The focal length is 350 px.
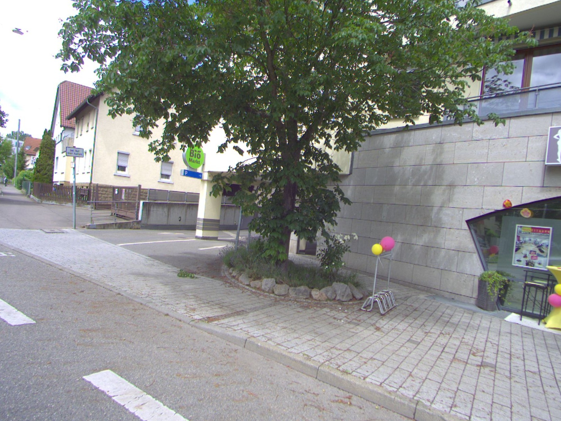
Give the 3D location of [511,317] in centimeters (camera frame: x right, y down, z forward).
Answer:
(480, 213, 722)

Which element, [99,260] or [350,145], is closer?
[350,145]

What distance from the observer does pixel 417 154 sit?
9439 millimetres

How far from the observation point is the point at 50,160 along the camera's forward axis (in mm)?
37123

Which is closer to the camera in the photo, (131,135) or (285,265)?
(285,265)

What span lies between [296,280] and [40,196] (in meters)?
23.8

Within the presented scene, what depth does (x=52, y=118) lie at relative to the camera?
143ft

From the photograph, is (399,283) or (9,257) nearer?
(9,257)

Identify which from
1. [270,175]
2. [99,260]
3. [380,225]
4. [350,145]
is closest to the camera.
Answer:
[350,145]

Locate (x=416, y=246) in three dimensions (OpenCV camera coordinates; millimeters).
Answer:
(3603, 915, 9257)

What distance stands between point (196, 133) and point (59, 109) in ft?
145

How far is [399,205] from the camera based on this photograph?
31.9ft

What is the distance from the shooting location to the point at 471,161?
8403 mm

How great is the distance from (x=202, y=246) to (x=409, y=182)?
7447 millimetres

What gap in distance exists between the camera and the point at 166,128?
809 cm

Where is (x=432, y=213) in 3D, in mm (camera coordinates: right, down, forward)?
(3914, 83, 8988)

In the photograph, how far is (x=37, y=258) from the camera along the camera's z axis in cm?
738

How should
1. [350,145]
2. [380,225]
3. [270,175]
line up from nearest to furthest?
[350,145], [270,175], [380,225]

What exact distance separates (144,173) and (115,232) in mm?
13937

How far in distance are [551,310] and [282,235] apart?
573 centimetres

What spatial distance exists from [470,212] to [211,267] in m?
6.60

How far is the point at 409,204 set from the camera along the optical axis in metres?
9.48

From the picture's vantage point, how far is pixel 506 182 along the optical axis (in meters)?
7.82
